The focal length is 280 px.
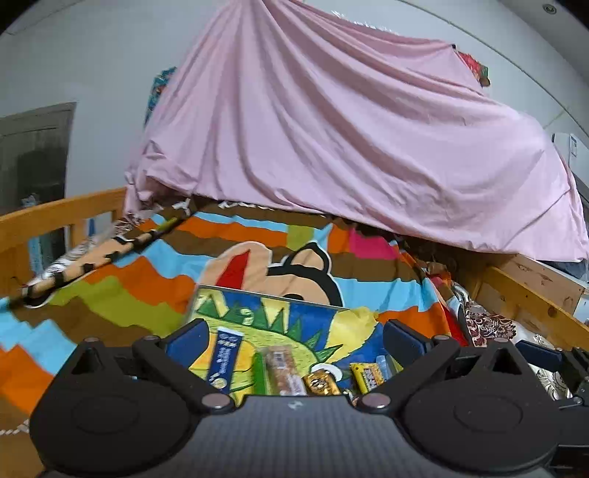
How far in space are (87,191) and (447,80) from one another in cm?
160.9

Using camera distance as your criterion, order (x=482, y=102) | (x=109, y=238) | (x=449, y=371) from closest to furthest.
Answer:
(x=449, y=371), (x=109, y=238), (x=482, y=102)

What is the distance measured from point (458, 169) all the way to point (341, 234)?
377 mm

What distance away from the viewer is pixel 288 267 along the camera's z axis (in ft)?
1.844

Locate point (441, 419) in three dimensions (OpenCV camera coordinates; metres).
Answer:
(0.033, 0.037, 0.047)

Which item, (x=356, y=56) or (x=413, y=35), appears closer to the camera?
(x=356, y=56)

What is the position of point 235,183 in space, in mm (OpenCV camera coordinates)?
(-175, -209, 755)

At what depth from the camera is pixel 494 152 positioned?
58.5 centimetres

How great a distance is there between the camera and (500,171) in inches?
23.03

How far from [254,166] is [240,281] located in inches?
15.00

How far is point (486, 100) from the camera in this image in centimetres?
57.9

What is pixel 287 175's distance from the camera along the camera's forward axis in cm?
73.2

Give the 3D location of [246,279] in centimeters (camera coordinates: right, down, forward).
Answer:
(-9.8, 4.7, 52.2)

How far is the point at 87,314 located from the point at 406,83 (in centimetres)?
92.8

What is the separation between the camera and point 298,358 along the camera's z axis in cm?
43.5

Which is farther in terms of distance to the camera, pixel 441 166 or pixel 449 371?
pixel 441 166

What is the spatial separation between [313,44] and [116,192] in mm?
741

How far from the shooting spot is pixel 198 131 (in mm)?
750

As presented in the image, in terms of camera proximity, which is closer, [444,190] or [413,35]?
[444,190]

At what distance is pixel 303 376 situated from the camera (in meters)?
0.402

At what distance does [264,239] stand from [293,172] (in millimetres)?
240

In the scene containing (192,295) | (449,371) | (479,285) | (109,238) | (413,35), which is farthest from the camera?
(413,35)

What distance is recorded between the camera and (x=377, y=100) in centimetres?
67.7
